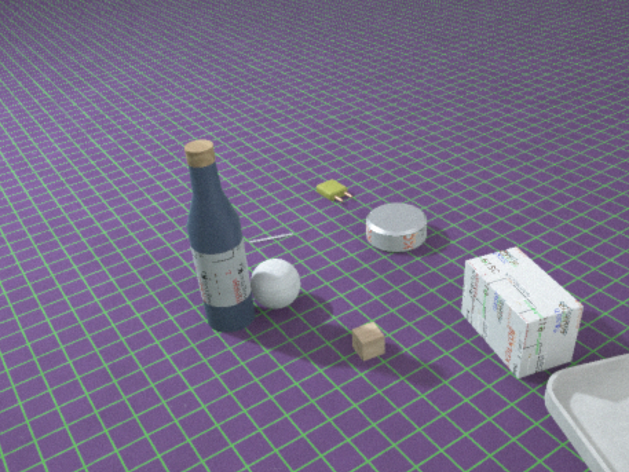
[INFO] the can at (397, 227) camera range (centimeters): 88.3
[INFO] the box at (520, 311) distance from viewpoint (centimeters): 65.2
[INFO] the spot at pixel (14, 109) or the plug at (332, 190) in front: plug at (332, 190)
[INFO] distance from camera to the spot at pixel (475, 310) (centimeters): 73.8
